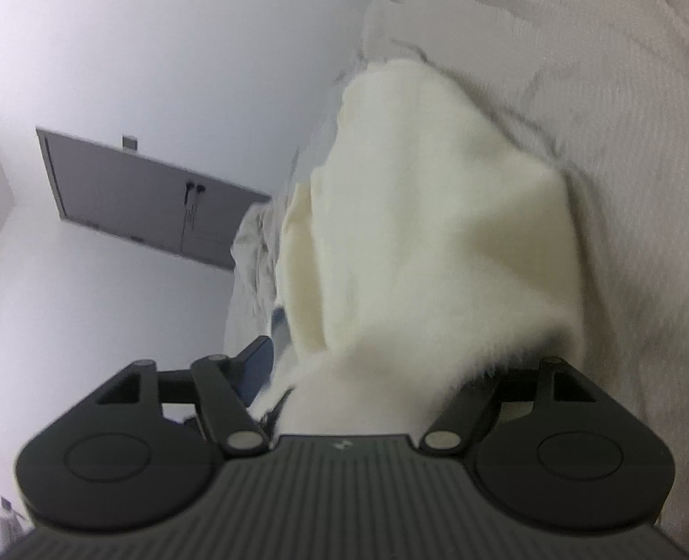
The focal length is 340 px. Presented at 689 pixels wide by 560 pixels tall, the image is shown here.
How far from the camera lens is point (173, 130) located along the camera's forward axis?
4.644 feet

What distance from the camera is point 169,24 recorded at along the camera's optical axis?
0.92 meters

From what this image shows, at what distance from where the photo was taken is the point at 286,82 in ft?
4.00

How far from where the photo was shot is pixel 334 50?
108.0cm

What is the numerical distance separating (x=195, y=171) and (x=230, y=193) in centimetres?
25.3

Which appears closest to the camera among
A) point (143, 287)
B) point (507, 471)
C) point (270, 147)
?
point (507, 471)

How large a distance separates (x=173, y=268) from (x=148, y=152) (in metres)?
1.08

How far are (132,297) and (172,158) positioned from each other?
1.12 meters

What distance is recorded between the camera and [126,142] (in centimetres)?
144.2

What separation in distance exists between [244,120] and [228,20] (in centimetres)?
51.1

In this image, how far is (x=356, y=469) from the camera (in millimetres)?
51

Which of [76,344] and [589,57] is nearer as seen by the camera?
[589,57]

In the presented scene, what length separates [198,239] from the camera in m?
2.26

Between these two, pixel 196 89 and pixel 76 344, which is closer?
pixel 196 89

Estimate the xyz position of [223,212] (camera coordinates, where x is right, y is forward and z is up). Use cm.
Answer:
(-75.3, 200.4, 41.7)

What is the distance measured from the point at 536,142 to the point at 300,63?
122.6 centimetres

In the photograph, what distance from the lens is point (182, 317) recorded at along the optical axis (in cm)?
227.2

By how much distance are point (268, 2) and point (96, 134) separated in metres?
1.19

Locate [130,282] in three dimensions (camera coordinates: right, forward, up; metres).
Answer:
(-1.570, 2.152, -0.027)

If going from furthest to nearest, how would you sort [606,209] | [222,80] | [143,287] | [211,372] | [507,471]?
[143,287] → [222,80] → [606,209] → [211,372] → [507,471]

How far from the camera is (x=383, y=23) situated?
59.7 cm

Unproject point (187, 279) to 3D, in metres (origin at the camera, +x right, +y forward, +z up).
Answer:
(-1.200, 2.416, -0.001)

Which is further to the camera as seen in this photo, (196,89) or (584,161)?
(196,89)
